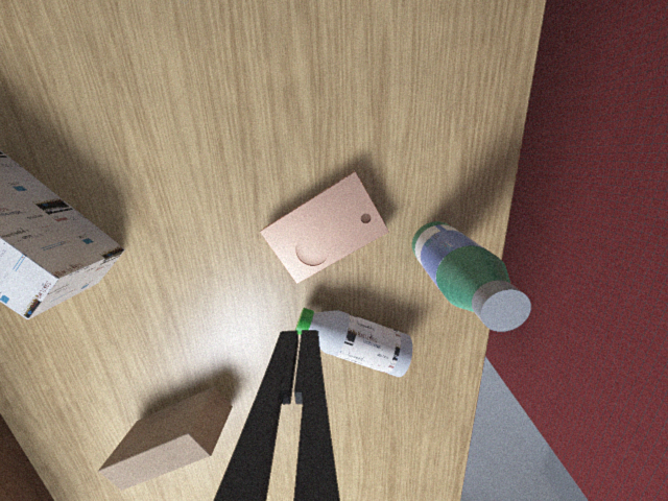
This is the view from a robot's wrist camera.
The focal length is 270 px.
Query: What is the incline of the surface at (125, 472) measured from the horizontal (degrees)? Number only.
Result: 0
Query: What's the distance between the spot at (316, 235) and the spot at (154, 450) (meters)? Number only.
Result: 0.326
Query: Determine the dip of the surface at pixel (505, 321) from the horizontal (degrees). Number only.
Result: 0
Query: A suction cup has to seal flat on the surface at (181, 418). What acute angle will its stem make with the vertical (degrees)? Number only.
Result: 90
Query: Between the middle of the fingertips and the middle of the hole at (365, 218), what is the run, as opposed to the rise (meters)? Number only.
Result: 0.037
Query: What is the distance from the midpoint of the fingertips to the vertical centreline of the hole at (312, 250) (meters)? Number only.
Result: 0.045
